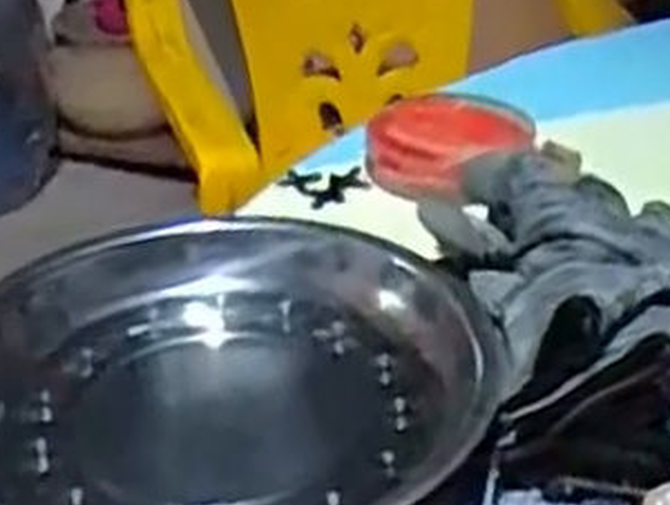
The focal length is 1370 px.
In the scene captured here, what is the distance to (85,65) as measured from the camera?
2.60 meters

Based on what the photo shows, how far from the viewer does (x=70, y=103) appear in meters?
2.57

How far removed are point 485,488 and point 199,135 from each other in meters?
0.91

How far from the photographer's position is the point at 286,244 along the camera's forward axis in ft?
1.73

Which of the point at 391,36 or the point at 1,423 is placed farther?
the point at 391,36

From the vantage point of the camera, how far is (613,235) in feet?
1.56

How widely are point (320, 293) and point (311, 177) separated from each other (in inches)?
5.12

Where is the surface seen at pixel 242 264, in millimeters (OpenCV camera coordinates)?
(-36, 4, 535)

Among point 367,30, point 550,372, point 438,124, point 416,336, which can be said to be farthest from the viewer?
point 367,30

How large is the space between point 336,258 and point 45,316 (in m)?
0.11

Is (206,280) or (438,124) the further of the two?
(438,124)

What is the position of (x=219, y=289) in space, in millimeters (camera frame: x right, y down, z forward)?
(-44, 14, 538)

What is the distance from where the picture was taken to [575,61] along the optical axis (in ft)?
2.53

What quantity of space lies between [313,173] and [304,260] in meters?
0.14

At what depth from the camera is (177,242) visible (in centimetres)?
54.3

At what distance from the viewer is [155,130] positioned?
8.385 ft

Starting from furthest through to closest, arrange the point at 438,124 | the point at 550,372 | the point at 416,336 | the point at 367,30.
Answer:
1. the point at 367,30
2. the point at 438,124
3. the point at 416,336
4. the point at 550,372

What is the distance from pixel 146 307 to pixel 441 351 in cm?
12.0

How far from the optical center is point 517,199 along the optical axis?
1.668 feet

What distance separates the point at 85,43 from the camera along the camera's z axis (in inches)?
105.91

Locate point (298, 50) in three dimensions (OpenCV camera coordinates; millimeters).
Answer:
(-45, -247, 1672)

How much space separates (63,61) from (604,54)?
2011 mm

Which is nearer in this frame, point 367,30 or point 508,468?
point 508,468
